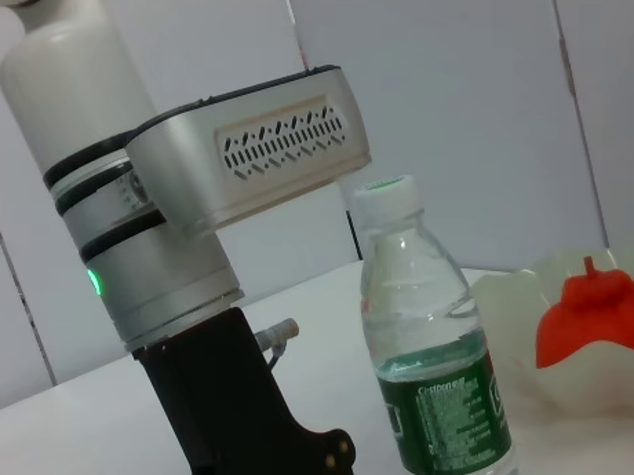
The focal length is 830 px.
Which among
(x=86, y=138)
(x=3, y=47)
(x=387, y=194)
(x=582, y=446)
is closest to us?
(x=86, y=138)

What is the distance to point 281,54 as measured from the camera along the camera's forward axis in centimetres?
102.1

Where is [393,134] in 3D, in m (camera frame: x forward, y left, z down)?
(0.939, -0.086, -0.116)

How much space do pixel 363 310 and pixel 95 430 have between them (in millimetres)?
390

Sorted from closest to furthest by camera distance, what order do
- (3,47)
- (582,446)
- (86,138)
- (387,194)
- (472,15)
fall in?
1. (86,138)
2. (387,194)
3. (582,446)
4. (472,15)
5. (3,47)

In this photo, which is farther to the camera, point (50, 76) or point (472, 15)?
point (472, 15)

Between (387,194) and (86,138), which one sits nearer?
(86,138)

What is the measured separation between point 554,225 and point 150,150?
550 millimetres

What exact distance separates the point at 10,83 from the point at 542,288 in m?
0.428

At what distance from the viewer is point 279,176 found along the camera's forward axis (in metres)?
0.316

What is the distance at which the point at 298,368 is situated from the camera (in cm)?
74.8

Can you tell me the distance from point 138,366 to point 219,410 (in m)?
0.577

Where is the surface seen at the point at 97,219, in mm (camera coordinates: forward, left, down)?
(336, 89, -7)

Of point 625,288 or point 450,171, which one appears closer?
point 625,288

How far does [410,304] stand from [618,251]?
0.290 meters

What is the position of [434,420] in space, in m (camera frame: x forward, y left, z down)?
(0.424, -0.060, 0.093)

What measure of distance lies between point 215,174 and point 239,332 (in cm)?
7.7

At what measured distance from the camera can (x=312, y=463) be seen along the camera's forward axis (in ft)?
1.167

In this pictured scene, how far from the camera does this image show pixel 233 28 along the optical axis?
98.9 centimetres

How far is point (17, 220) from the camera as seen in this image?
89.1cm

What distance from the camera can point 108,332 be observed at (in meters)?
0.948

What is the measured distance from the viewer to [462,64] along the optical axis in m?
0.805

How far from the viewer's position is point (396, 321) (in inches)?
16.61
